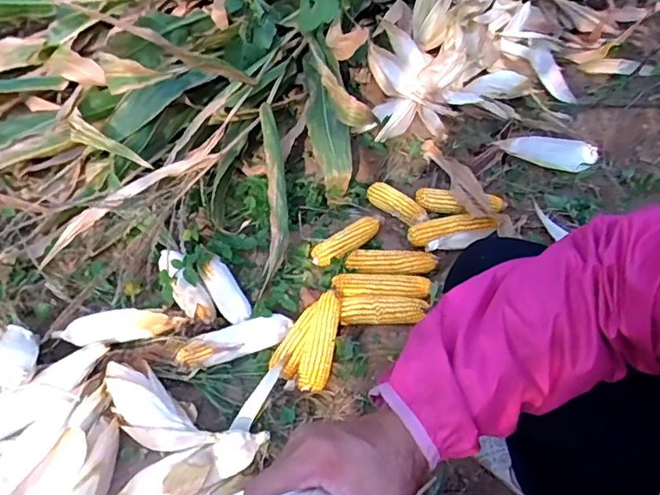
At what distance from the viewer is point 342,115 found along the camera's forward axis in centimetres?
107.8

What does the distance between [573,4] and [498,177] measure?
0.724 m

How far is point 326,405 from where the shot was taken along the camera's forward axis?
32.40 inches

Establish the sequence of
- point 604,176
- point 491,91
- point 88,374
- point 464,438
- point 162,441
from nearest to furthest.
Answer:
point 464,438 < point 162,441 < point 88,374 < point 604,176 < point 491,91

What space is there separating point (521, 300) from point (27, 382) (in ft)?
2.712

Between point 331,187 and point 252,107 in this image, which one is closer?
point 331,187

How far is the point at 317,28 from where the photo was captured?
1272 mm

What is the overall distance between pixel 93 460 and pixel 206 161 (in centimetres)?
59.3

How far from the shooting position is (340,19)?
127.3 centimetres

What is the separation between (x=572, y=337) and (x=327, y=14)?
1.128 meters

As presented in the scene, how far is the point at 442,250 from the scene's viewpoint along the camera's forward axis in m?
0.975

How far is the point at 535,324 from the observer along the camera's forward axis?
348 mm

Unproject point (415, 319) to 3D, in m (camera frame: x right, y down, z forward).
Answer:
(0.151, 0.126, 0.880)

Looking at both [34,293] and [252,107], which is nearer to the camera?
[34,293]

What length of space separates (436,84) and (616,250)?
100.2cm

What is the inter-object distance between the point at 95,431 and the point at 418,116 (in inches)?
38.52

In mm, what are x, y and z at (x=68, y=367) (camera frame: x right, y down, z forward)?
(-447, 207, 904)

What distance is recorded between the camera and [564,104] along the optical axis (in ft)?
4.117

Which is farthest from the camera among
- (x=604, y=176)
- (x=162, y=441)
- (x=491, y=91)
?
(x=491, y=91)

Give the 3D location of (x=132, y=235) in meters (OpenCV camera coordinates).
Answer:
(-0.428, -0.026, 1.136)

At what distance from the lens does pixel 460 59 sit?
1209mm

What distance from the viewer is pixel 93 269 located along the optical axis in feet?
3.687

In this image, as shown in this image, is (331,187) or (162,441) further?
(331,187)
